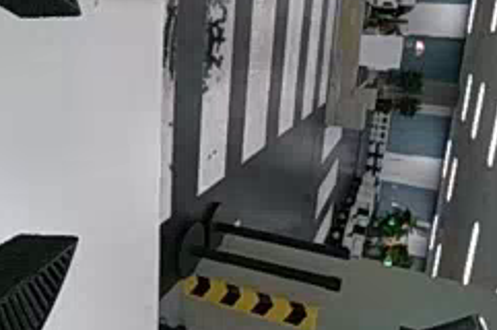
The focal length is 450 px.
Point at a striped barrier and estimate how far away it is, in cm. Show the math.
Position in the image: (279, 310)
Opposite edges: (184, 281), (316, 321)
Size in pixels = sqrt((316 - 184)^2 + (321 - 281)^2) = 138 px
Actual size: about 78.5 cm
Depth = focal length * actual size / size in pixels = 450 * 78.5 / 138 = 256.0 cm
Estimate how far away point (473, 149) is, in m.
9.489
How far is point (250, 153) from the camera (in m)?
3.493
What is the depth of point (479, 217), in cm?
789.2
